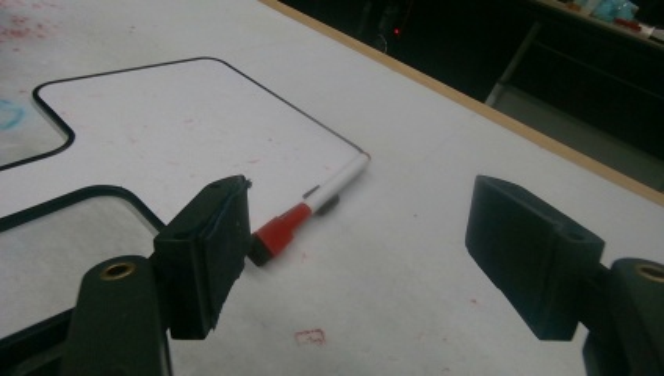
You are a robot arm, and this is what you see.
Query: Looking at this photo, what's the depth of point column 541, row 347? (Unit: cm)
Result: 18.5 cm
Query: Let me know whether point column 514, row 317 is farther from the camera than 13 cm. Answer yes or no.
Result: yes
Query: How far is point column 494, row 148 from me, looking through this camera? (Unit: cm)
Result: 34.9 cm
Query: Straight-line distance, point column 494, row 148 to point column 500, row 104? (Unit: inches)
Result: 54.3 in
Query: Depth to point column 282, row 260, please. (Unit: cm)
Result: 18.6 cm
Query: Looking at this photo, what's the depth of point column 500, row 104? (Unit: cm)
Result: 154.3 cm
